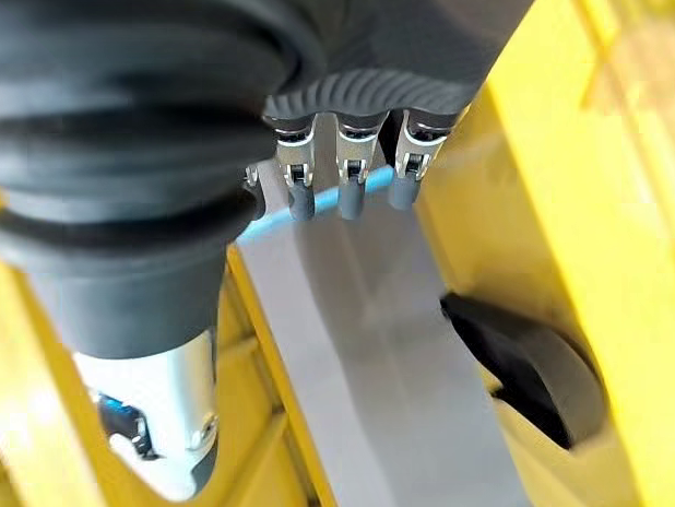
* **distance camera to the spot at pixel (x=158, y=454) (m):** 0.079
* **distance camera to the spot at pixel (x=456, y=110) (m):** 0.109
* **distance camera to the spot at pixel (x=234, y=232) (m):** 0.061
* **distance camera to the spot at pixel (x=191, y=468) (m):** 0.085
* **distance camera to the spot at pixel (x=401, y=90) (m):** 0.088
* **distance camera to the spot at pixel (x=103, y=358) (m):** 0.062
